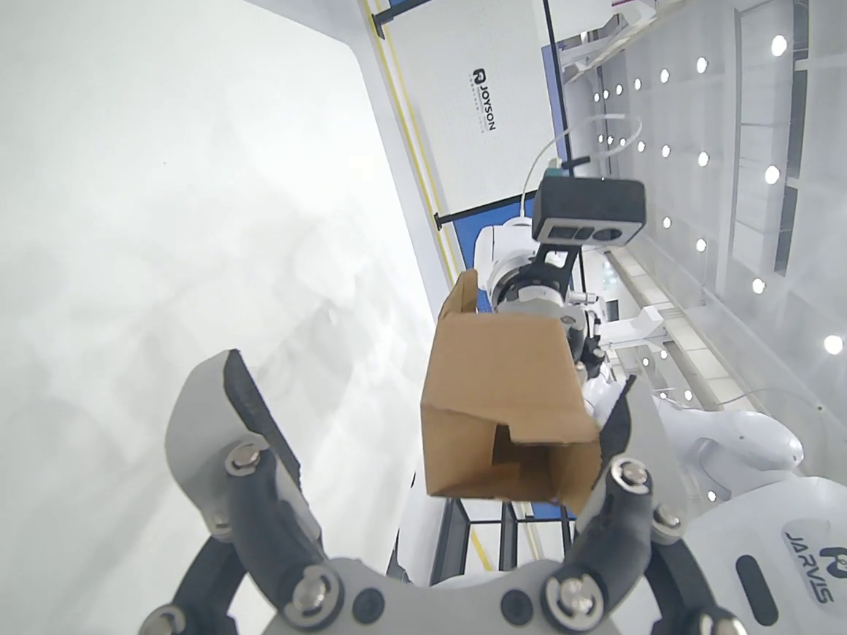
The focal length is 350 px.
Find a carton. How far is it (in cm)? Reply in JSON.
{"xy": [504, 407], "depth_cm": 16.3}
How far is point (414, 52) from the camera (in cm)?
242.2
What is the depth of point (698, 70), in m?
4.06
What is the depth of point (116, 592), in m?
0.16
